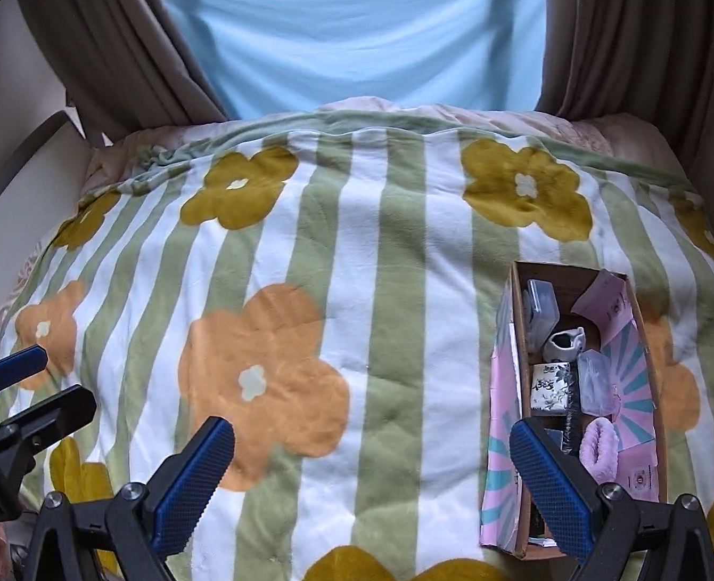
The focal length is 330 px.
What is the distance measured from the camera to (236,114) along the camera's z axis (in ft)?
3.353

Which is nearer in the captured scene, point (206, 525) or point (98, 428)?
point (206, 525)

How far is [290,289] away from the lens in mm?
485

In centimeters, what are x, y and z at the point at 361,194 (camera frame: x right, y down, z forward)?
(0.6, -16.1, 53.3)

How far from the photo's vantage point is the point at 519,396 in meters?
0.262

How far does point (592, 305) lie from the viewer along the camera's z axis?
36.6cm

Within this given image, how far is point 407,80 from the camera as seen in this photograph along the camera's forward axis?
889 millimetres

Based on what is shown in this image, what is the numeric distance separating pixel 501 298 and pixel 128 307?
0.637 meters

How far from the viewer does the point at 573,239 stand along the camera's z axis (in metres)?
0.426

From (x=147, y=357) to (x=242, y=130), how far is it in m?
0.618

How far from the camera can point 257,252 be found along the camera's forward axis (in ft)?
1.731

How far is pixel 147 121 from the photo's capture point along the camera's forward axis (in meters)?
0.859

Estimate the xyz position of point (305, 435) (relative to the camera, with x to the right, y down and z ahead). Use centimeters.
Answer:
(-6.3, 17.3, 36.4)

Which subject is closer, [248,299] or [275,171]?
[248,299]

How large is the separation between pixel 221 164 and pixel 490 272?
65.2 cm

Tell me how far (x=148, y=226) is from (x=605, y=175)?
3.343 ft

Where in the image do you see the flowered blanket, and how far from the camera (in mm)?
(370, 337), 432 mm

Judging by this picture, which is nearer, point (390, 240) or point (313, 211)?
point (390, 240)
